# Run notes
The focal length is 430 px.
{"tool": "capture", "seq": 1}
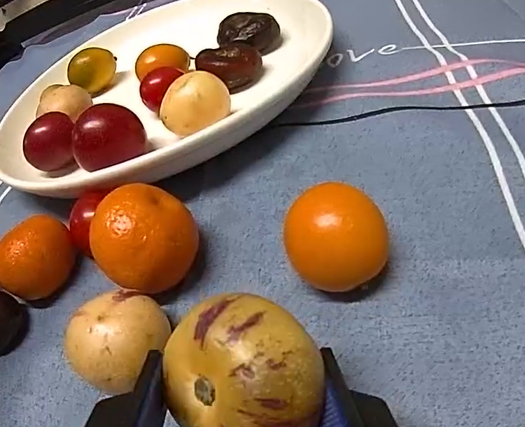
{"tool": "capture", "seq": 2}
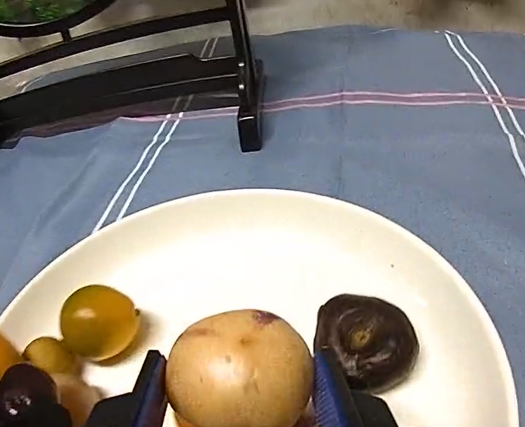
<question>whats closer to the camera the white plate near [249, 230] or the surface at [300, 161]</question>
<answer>the white plate near [249, 230]</answer>
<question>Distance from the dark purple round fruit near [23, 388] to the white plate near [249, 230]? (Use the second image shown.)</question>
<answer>14.9 centimeters</answer>
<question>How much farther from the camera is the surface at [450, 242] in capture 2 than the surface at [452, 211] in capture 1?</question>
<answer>6.6 centimeters</answer>
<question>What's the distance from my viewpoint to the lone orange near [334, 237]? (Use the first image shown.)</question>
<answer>14.0 centimeters</answer>
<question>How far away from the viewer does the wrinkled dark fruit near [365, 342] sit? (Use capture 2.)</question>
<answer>17.1 centimeters</answer>
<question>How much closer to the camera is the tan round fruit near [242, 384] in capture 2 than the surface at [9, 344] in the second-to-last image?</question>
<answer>7.8 centimeters</answer>
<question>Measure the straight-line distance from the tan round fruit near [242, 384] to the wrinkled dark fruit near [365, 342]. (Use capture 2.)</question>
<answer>8.6 centimeters</answer>
